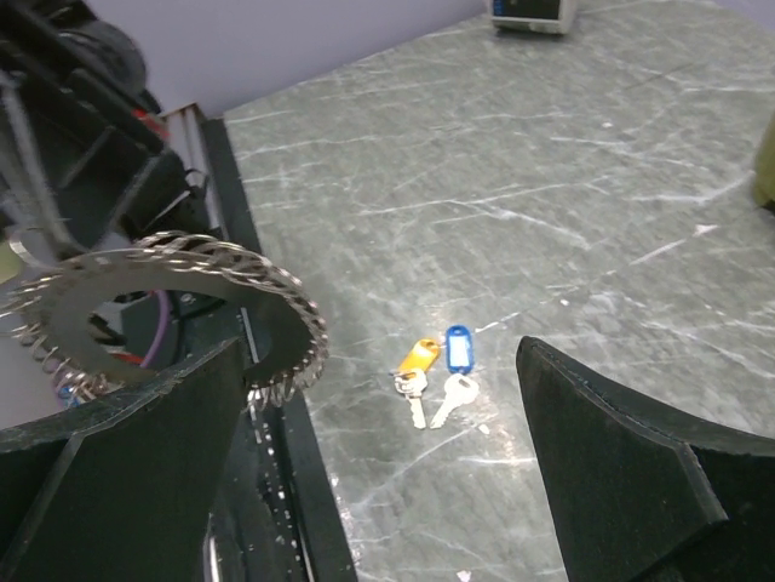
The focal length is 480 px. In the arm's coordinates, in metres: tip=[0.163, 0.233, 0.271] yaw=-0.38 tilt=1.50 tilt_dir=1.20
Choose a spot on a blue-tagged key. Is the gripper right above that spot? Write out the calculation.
Blue-tagged key: at (458, 336)
Going straight down, the gripper lands at: (449, 513)
Error right in the picture ≈ 0.017 m
Error up in the picture ≈ 0.148 m
Picture right, in the arm's axes = (cos(yaw), sin(yaw)) = (cos(-0.38), sin(-0.38)) = (0.929, -0.371)
Picture up, in the arm's axes = (-sin(yaw), cos(yaw)) = (0.371, 0.929)
Move = error right × picture right + error up × picture up = 0.017 × (0.929, -0.371) + 0.148 × (0.371, 0.929) = (0.071, 0.131) m
New position = tip + move = (0.163, 0.233) + (0.071, 0.131) = (0.234, 0.364) m
Distance to move = √(0.071² + 0.131²) = 0.149 m
Lined up (within 0.02 m)? 0.149 ≥ 0.02, so no
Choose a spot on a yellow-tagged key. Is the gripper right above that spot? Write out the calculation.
Yellow-tagged key: at (426, 351)
Going straight down, the gripper lands at: (449, 513)
Error right in the picture ≈ -0.012 m
Error up in the picture ≈ 0.135 m
Picture right, in the arm's axes = (cos(yaw), sin(yaw)) = (cos(-0.38), sin(-0.38)) = (0.929, -0.371)
Picture up, in the arm's axes = (-sin(yaw), cos(yaw)) = (0.371, 0.929)
Move = error right × picture right + error up × picture up = -0.012 × (0.929, -0.371) + 0.135 × (0.371, 0.929) = (0.039, 0.130) m
New position = tip + move = (0.163, 0.233) + (0.039, 0.130) = (0.202, 0.363) m
Distance to move = √(0.039² + 0.130²) = 0.136 m
Lined up (within 0.02 m)? 0.136 ≥ 0.02, so no
